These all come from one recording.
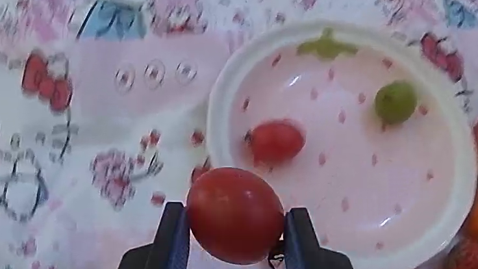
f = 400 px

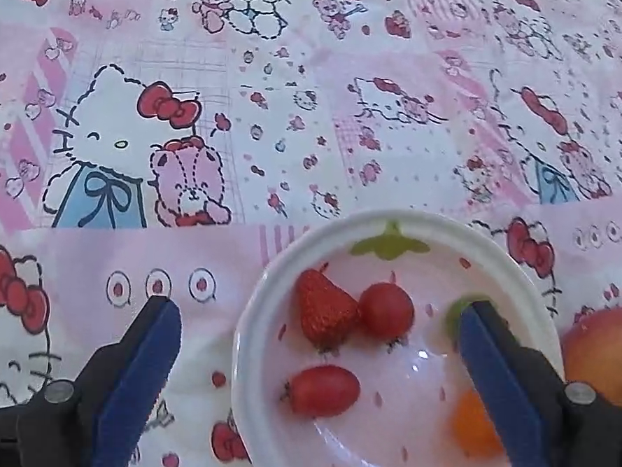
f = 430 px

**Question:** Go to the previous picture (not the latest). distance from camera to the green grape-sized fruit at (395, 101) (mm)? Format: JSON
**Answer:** {"result_mm": 277}

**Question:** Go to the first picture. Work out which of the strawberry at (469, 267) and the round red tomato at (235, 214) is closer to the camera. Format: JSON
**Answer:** {"result": "round red tomato"}

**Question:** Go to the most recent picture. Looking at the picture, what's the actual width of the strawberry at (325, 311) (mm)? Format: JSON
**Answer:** {"result_mm": 37}

